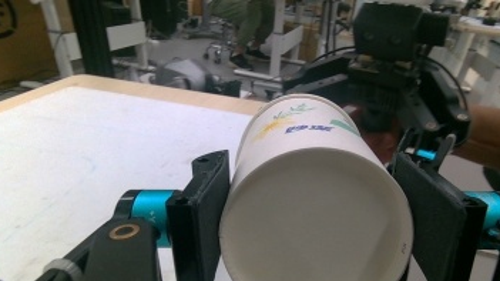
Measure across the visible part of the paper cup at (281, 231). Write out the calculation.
Real size ≈ 5.1 cm
Opposite edges: (228, 270), (378, 163)
Apparent size = √((378 − 228)² + (270 − 163)²) = 184 px
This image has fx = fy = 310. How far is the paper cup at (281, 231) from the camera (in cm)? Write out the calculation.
Distance = focal length × real size / apparent size = 310 × 5.1 / 184 = 8.6 cm
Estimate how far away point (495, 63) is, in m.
2.644
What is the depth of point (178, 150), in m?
0.390
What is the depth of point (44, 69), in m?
2.174
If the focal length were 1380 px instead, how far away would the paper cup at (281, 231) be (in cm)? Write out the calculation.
Distance = focal length × real size / apparent size = 1380 × 5.1 / 184 = 38.2 cm
